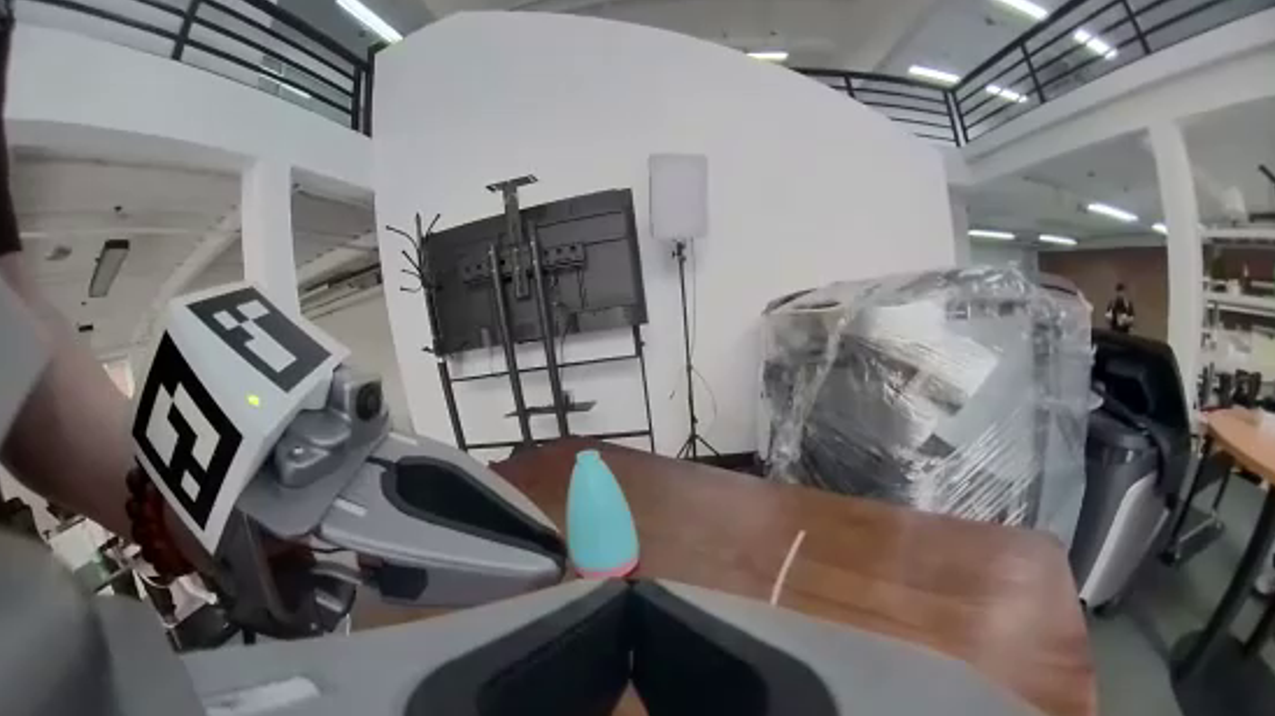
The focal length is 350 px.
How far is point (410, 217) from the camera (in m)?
1.798
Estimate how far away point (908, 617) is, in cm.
24.5
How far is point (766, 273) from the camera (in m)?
1.704
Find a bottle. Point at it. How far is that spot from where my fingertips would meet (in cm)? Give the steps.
Where the fingertips would meet: pixel (613, 566), depth ≈ 10.7 cm
Bottle: pixel (603, 517), depth ≈ 36.8 cm
Forward = object depth - fingertip depth = 36.8 - 10.7 = 26.1 cm
Right of the fingertips ≈ -2.7 cm
Down from the fingertips ≈ 7.2 cm
Distance = √(forward² + right² + down²) = √(26.1² + (-2.7)² + 7.2²) = 27.2 cm
